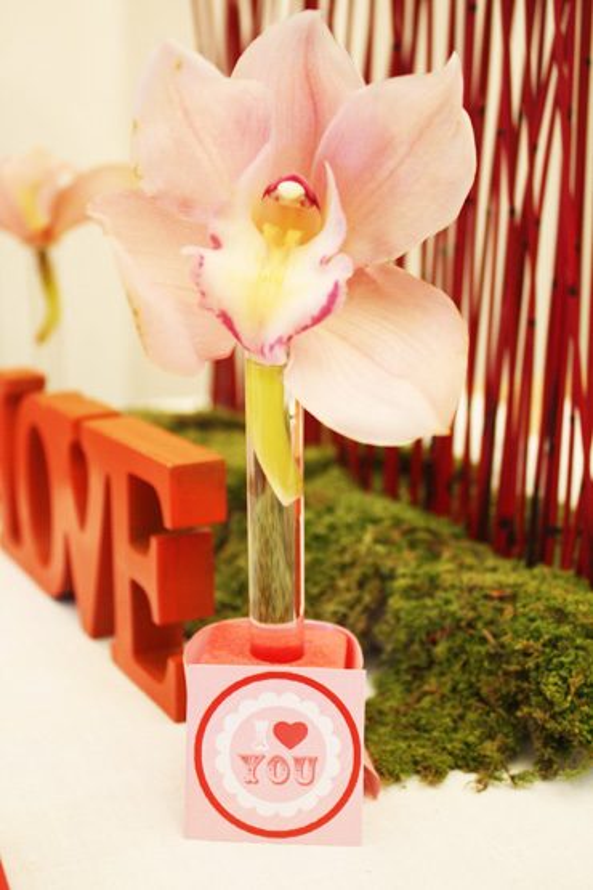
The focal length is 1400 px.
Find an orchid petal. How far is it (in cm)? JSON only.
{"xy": [399, 161], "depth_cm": 38.0}
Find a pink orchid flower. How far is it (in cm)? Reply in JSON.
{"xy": [300, 226], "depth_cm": 39.1}
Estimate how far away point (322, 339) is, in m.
0.390
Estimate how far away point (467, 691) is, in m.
0.460
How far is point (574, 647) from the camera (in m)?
0.434
